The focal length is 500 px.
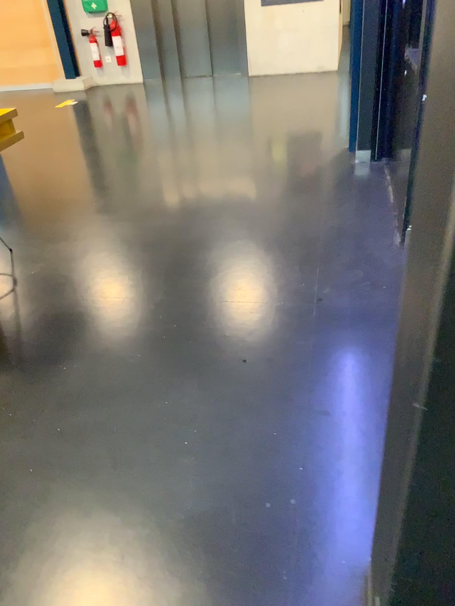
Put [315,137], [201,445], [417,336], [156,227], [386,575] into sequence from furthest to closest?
[315,137] → [156,227] → [201,445] → [386,575] → [417,336]

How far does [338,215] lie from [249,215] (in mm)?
545

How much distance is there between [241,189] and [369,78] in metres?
1.23

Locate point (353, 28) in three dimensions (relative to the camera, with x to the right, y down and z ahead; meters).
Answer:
(0.88, -1.87, 3.51)

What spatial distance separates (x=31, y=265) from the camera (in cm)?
287

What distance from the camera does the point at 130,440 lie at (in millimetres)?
1693

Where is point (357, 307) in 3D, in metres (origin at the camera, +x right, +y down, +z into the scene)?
(0.57, 0.05, 2.20)

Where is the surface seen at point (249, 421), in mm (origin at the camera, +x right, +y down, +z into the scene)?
(77, 427, 1720)

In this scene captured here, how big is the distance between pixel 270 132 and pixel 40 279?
271cm

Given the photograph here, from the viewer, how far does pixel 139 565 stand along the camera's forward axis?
4.36 feet

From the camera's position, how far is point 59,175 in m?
4.17

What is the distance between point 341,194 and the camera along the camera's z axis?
10.7 ft

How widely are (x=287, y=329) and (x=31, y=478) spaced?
111 centimetres

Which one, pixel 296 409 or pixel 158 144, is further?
pixel 158 144

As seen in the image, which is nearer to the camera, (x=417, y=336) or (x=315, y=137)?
(x=417, y=336)

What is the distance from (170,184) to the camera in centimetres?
370

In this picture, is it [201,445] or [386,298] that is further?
[386,298]

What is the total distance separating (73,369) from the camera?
2037 millimetres

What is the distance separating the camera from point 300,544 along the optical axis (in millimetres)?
1332

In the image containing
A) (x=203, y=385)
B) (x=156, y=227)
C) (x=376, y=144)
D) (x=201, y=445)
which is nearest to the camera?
(x=201, y=445)

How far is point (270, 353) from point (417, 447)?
4.50 feet

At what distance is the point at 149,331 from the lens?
2.21m

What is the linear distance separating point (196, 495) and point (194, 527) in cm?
11
